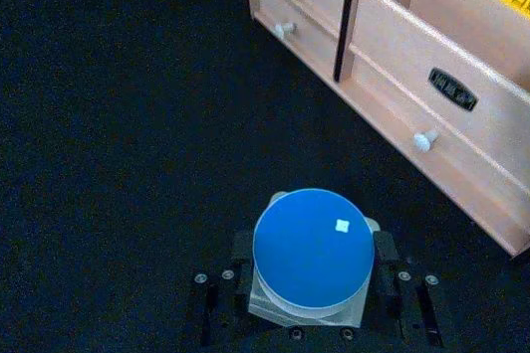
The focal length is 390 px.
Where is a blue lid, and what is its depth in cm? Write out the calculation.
Position in the image: (312, 236)
Opposite edges: (313, 189), (313, 307)
Size in the image = 307 - 189 = 118 px
Physical size ≈ 4.6 cm
Distance from the camera = focal length × physical size / size in the image = 390 × 4.6 / 118 = 15.2 cm
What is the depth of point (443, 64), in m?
0.21
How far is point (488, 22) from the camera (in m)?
0.24
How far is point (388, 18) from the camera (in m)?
0.23
